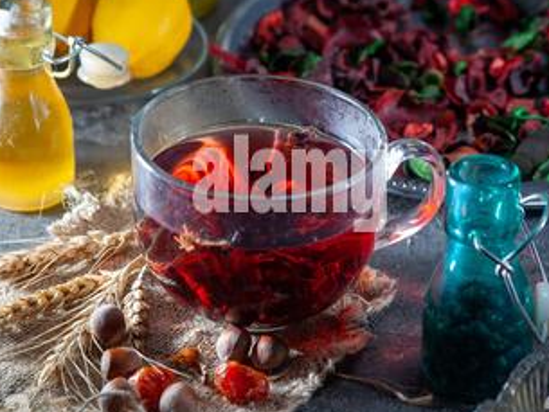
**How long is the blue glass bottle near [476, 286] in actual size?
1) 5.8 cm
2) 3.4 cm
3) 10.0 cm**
3)

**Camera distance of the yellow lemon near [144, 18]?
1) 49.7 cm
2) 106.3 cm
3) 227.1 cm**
2)

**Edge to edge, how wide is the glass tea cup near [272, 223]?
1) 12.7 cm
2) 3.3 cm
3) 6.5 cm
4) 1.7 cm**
1)

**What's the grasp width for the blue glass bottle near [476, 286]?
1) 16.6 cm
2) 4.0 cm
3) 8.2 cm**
2)

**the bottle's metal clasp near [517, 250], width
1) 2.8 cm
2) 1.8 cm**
1)

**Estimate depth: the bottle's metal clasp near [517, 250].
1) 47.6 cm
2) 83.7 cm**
2)

